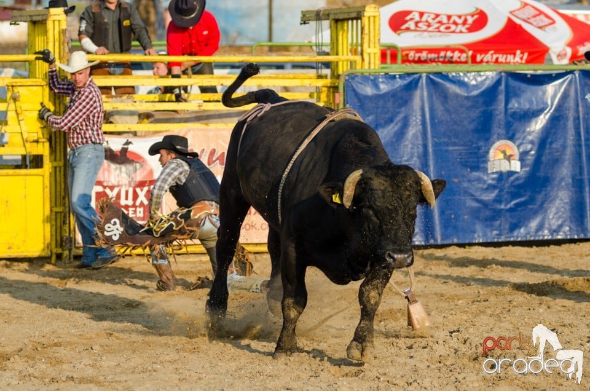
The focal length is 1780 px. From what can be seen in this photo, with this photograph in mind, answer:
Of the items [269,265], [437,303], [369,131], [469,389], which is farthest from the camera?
[269,265]

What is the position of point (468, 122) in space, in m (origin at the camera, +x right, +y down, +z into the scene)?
(2.03, -0.86, 20.81)

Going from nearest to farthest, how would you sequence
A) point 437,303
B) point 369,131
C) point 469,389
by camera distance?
point 469,389 < point 369,131 < point 437,303

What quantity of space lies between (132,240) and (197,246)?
14.6ft

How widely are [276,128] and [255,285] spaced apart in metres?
2.92

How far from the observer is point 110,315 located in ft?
48.0

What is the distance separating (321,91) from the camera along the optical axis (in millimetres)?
21031

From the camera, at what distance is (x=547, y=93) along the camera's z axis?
21156 mm

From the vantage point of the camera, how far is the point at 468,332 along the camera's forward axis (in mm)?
12422

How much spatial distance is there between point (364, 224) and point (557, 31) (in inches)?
906

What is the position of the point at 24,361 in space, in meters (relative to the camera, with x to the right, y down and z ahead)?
(-1.72, 1.05, 11.29)

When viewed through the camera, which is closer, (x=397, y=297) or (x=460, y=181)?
(x=397, y=297)

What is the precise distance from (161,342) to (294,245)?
166cm

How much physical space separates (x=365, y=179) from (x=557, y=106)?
11.5 m

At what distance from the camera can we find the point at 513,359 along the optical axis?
1081 cm

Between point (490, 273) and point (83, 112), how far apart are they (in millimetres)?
4511

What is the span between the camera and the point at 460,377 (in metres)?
10.3

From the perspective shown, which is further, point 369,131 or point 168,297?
point 168,297

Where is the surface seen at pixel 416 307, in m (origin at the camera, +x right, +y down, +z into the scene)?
(0.85, 0.77, 12.34)

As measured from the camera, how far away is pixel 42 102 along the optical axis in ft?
62.8

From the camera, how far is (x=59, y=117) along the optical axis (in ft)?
61.1

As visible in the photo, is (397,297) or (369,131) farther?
(397,297)

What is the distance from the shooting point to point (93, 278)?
1809cm
